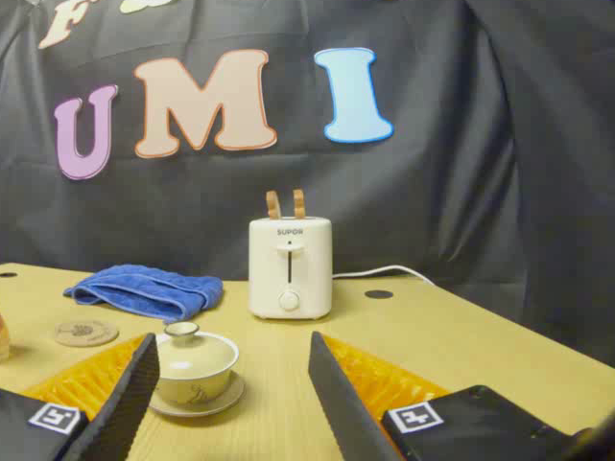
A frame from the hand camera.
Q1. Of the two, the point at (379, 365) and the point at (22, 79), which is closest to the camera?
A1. Checking the point at (379, 365) against the point at (22, 79), the one with less depth is the point at (379, 365).

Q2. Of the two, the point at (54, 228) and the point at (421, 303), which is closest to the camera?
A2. Checking the point at (54, 228) against the point at (421, 303), the one with less depth is the point at (421, 303).

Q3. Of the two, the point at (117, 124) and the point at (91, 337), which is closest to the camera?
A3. Checking the point at (117, 124) against the point at (91, 337), the one with less depth is the point at (91, 337).

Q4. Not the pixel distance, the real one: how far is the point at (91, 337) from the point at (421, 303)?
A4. The point at (421, 303) lies at a distance from the point at (91, 337) of about 57.8 cm.

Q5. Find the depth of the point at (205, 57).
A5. Relative to the camera, the point at (205, 57) sits at a depth of 70.3 cm.

